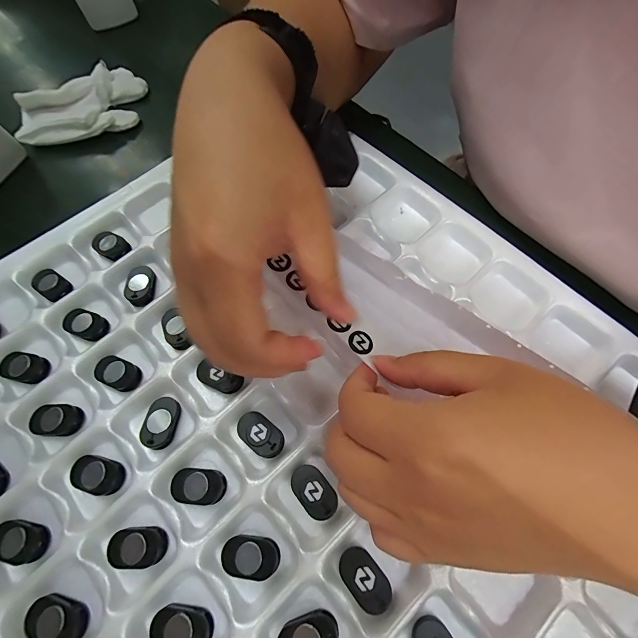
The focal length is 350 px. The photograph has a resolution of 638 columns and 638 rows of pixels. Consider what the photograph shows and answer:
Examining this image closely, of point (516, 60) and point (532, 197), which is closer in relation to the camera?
point (516, 60)

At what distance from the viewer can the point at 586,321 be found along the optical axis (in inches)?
8.24

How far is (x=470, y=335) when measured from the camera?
0.190m

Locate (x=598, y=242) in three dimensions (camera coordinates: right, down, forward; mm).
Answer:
(161, -44, 199)

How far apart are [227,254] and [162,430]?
0.419 ft

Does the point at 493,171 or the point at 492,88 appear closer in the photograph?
the point at 492,88

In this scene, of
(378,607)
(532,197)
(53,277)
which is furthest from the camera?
(53,277)

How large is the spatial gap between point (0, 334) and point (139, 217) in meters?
0.120

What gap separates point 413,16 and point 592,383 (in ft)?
0.848

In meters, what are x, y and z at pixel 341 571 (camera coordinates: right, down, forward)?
(0.011, 0.127, 0.175)

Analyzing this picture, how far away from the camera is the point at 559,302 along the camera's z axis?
8.55 inches

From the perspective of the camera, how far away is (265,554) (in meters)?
0.176

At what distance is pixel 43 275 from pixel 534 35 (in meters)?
0.330

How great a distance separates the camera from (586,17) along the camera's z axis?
15.9cm

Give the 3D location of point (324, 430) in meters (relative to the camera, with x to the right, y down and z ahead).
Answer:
(0.003, 0.062, 0.195)

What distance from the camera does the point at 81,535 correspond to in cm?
17.8

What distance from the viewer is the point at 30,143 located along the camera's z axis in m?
0.305

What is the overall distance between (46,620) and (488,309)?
0.968 feet

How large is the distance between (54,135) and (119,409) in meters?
0.261

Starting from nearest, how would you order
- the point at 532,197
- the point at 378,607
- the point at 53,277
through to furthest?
the point at 378,607 < the point at 532,197 < the point at 53,277

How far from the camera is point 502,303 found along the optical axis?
0.232 metres

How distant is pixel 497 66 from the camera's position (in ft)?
0.622
